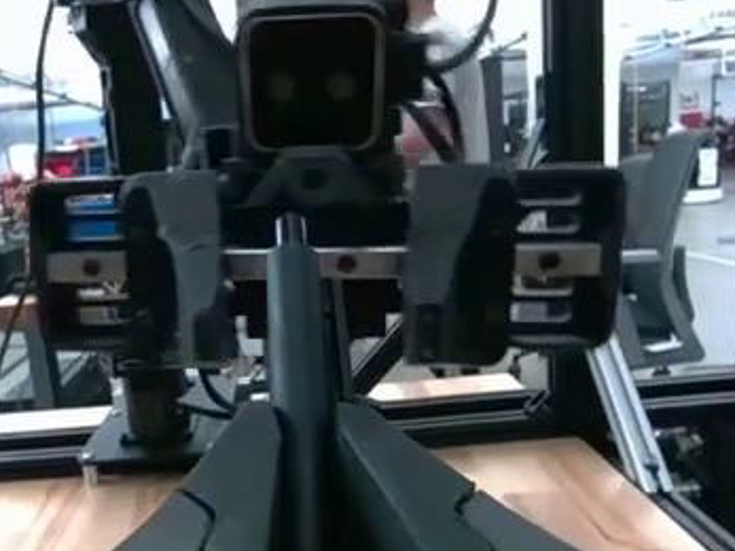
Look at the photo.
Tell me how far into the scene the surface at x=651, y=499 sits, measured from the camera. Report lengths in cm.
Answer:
50.2cm
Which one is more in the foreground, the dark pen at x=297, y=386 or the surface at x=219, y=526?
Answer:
the surface at x=219, y=526
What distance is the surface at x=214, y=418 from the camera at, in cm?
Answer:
60.9cm
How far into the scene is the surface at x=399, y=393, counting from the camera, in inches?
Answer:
27.3in
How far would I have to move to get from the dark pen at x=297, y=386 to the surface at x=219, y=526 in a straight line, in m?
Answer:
0.044m
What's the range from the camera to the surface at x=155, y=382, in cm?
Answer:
56.6cm
